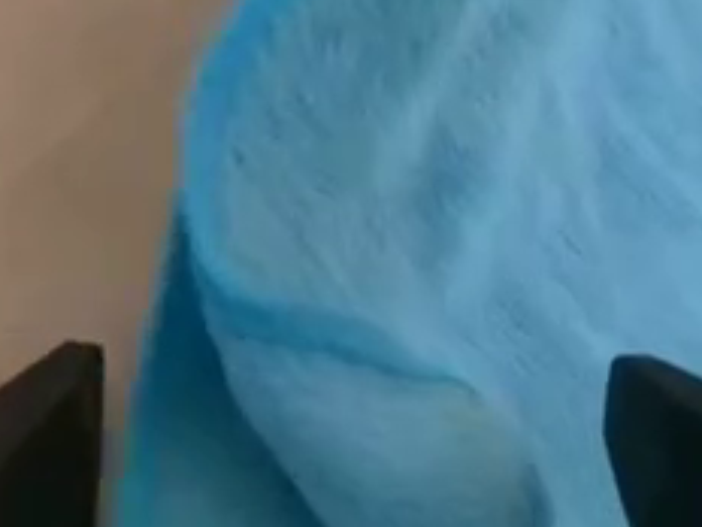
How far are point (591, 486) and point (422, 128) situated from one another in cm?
5.7

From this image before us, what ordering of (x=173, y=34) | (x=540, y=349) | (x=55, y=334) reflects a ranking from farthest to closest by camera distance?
1. (x=540, y=349)
2. (x=173, y=34)
3. (x=55, y=334)

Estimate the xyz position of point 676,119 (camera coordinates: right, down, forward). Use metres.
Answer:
(0.060, -0.027, 0.189)

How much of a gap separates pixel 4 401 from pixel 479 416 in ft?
0.230

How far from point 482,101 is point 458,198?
0.017 m

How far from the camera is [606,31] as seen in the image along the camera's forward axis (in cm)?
17.9

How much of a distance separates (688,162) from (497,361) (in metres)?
0.070

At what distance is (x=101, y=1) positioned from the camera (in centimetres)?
11.9

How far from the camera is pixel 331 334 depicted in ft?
0.411

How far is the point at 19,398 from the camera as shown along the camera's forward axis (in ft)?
0.283

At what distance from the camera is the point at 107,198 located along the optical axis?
4.42 inches

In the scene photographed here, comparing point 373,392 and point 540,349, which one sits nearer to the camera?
point 373,392

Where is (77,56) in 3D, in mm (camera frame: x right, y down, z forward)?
(-33, -25, 114)

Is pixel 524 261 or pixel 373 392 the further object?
pixel 524 261

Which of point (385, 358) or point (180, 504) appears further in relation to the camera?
point (385, 358)

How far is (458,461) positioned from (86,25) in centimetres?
7.4

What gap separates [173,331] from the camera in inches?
4.45

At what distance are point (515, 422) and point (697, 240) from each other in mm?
62

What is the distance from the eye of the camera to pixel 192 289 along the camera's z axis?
0.116 meters

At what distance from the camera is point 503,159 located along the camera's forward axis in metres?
0.153

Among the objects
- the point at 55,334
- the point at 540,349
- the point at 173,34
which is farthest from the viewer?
the point at 540,349

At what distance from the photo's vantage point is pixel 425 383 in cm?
13.3

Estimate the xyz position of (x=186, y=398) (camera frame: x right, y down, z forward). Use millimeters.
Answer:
(-19, 15, 112)
